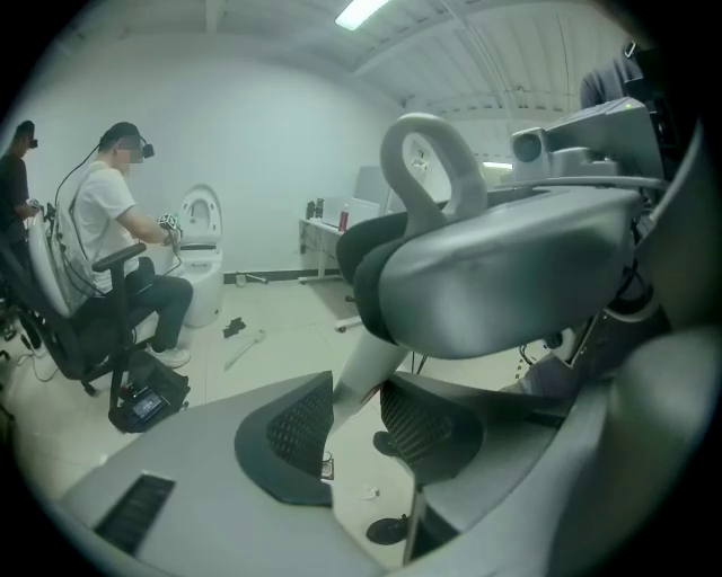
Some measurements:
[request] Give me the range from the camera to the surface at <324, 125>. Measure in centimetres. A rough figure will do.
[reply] 147 cm from the camera.
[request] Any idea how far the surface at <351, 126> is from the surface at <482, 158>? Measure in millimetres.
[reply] Roughly 3285 mm.
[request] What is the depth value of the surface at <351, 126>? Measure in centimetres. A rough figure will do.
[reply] The surface at <351, 126> sits about 162 cm away.
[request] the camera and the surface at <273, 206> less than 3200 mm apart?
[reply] yes
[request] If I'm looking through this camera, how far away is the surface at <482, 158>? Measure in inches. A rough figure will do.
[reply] Close to 110 in.
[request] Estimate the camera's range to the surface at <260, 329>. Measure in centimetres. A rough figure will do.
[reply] The surface at <260, 329> sits about 116 cm away.
